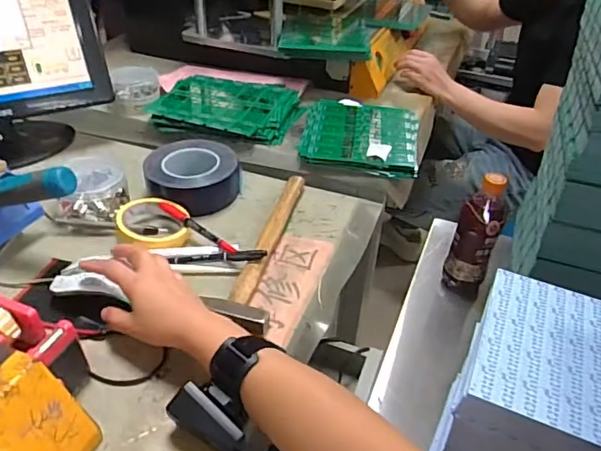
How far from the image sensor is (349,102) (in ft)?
3.281

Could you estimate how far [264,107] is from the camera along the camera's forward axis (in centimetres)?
94.3

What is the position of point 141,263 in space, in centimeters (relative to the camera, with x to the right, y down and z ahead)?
(-16.7, 3.9, 53.2)

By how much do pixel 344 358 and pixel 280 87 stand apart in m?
0.571

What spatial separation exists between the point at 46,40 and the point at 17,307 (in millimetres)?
491

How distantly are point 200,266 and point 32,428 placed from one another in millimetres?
269

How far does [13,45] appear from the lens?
0.752m

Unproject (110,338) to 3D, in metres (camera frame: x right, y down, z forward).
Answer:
(-0.198, 0.117, 0.527)

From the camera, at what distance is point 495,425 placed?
0.402 metres

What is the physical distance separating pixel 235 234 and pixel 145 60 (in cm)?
75.7

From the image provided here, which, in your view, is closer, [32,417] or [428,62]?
[32,417]

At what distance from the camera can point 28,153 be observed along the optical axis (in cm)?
82.5

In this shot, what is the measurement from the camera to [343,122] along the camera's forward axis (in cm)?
92.0

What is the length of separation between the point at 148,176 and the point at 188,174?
58mm

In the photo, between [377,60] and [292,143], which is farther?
[377,60]

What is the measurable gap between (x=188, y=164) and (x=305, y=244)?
0.709 feet

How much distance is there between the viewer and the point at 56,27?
0.771m

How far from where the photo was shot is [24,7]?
2.450ft

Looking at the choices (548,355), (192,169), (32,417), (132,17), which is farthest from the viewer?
(132,17)

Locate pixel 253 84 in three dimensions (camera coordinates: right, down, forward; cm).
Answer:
(-9.5, -28.6, 103.1)

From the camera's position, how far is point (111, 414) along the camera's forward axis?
45.9 cm

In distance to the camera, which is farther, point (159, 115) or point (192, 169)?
point (159, 115)

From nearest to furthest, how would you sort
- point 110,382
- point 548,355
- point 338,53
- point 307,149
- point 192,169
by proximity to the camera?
point 548,355, point 110,382, point 192,169, point 307,149, point 338,53
